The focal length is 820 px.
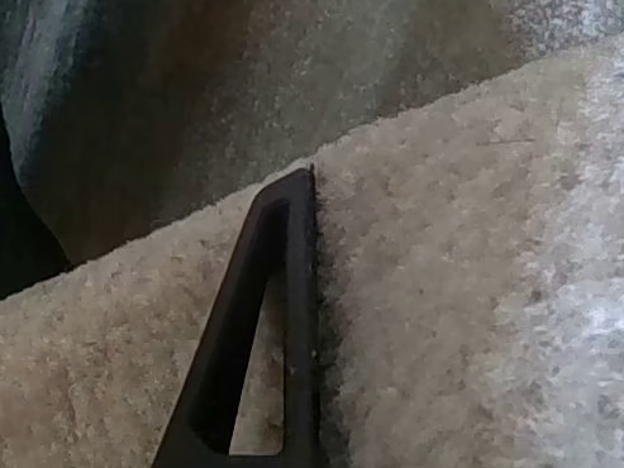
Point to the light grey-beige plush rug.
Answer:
[533,283]

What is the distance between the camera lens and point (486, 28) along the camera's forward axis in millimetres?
278

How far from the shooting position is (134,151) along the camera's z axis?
0.41 m

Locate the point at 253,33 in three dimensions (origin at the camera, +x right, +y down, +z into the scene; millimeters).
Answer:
(-25, -88, 355)

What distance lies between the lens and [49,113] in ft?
1.53

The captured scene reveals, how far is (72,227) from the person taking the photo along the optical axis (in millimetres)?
458

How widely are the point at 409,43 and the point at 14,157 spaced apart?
0.976 feet

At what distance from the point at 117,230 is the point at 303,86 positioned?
149 mm

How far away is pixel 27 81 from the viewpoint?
1.591 feet

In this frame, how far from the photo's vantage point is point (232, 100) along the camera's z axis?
36.5 cm

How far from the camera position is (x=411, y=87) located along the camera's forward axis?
0.30 m

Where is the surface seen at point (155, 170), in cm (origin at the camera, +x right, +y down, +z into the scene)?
(-7.8, -3.2, 40.4)

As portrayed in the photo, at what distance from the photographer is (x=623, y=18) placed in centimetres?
24.6
